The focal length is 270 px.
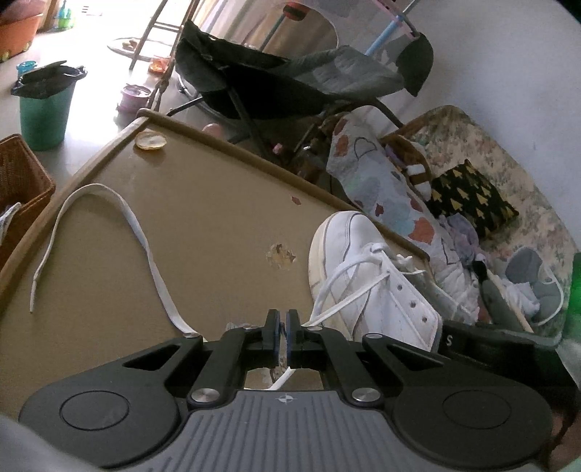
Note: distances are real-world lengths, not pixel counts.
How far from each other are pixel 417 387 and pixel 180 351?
0.073 metres

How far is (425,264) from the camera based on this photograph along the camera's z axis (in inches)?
16.96

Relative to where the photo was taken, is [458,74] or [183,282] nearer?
[183,282]

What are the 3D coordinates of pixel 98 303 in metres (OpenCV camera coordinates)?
(-0.112, 0.030, 0.132)

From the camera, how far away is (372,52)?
43.34 inches

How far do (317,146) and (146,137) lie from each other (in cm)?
116.5

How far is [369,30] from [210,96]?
1.058m

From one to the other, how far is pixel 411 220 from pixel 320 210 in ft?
2.120

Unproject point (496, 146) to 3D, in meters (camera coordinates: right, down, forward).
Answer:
(1.151, -0.583, 1.084)

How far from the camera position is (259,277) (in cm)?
21.8

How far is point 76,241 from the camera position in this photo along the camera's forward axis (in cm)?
14.3

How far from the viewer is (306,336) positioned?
11.1 cm

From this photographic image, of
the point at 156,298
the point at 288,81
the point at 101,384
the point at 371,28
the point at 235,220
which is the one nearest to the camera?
the point at 101,384

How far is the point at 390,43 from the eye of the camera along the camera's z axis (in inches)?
46.51

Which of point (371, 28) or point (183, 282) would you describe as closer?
point (183, 282)

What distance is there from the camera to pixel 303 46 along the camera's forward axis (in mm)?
2135

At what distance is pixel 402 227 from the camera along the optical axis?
87.7cm
